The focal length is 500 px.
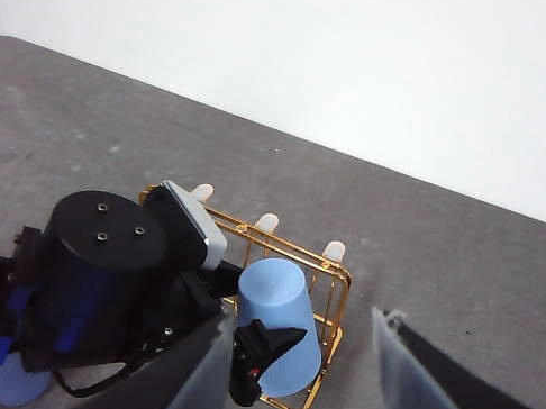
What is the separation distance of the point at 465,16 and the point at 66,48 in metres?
0.726

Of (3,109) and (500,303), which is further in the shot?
(3,109)

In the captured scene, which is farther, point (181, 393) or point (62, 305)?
point (62, 305)

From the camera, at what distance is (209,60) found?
2.944 feet

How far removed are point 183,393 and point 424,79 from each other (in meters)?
0.744

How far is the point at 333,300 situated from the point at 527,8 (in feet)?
1.486

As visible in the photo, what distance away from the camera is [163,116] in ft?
2.962

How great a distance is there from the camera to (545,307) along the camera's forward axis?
2.185 feet

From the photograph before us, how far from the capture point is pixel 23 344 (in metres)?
0.298

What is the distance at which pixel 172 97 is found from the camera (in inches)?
37.50

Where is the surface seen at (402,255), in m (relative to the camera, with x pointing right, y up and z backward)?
(0.186, -0.073, -0.714)

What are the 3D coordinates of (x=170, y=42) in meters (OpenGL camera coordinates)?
(-0.175, 0.279, -0.907)

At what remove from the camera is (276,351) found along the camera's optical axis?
0.326 m

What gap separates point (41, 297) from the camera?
28.2 cm

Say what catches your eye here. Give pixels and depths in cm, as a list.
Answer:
- rack [322, 267]: 48.0 cm

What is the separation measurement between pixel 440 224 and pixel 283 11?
1.332ft

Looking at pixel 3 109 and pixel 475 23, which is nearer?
pixel 475 23

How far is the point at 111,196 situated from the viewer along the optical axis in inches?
11.84
